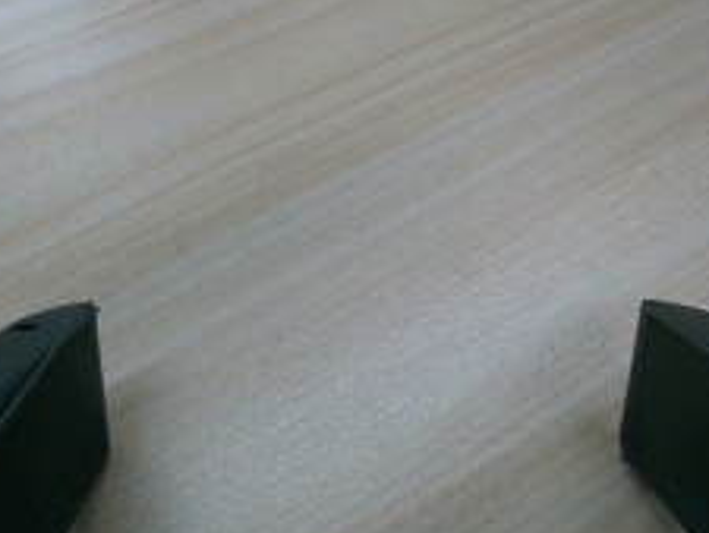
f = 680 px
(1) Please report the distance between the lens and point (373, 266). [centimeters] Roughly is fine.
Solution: 12 cm.
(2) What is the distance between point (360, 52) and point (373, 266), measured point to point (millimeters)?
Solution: 53 mm.
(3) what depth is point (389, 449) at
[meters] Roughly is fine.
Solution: 0.10 m.
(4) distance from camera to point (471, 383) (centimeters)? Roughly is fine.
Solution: 11 cm.
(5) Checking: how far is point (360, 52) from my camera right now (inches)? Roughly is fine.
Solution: 6 in.
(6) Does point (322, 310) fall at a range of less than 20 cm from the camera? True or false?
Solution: True.
